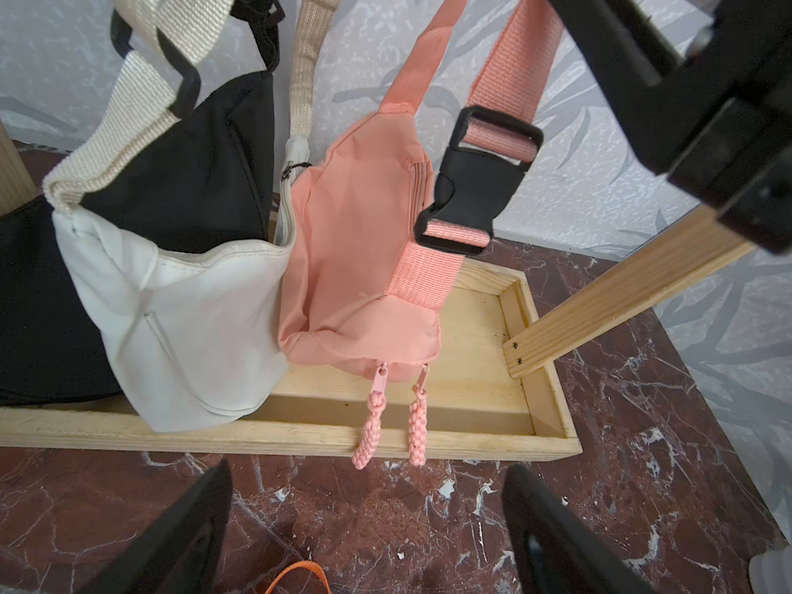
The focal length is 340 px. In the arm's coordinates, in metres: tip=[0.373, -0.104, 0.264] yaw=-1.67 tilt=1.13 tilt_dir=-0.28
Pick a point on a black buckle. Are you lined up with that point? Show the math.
Black buckle: pixel (470, 196)
Going straight down, the gripper lands at: (264, 531)
Offset right in the picture ≈ 0.047 m
Offset up in the picture ≈ 0.114 m
Picture right, in the arm's axes = (cos(yaw), sin(yaw)) = (cos(-1.67), sin(-1.67)) = (-0.099, -0.995)
Picture up, in the arm's axes = (-sin(yaw), cos(yaw)) = (0.995, -0.099)
Move = offset right × picture right + offset up × picture up = 0.047 × (-0.099, -0.995) + 0.114 × (0.995, -0.099) = (0.109, -0.058) m
Goal = tip + move = (0.373, -0.104) + (0.109, -0.058) = (0.482, -0.162) m
Length of the move = √(0.109² + (-0.058)²) = 0.123 m
Lined up (within 0.02 m)? 0.123 ≥ 0.02, so no
